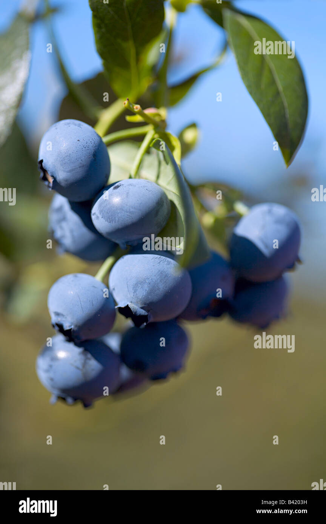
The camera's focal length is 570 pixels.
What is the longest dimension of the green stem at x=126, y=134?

0.4 inches.

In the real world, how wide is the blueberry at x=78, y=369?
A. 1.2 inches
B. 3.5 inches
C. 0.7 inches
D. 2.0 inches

C.

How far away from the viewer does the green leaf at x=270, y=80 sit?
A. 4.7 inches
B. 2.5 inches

A.

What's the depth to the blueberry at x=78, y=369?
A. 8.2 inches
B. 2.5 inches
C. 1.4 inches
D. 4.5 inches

D.

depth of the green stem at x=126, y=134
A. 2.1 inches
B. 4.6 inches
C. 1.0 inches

B.

